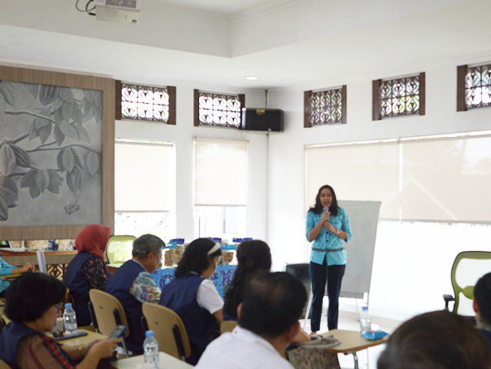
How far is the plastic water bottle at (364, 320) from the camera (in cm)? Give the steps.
Opposite edges: (363, 305), (366, 332)
Actual span ≈ 17.5 cm
Apparent span = √((366 - 363)² + (332 - 305)²) = 27 px
Focal length ≈ 630 px
Distance = focal length × actual span / apparent span = 630 × 17.5 / 27 = 408.3 cm
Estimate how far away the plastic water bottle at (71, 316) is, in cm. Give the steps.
Opposite edges: (68, 302), (71, 334)
Actual span ≈ 19.9 cm
Apparent span = √((71 - 68)² + (334 - 302)²) = 32 px
Distance = focal length × actual span / apparent span = 630 × 19.9 / 32 = 391.8 cm
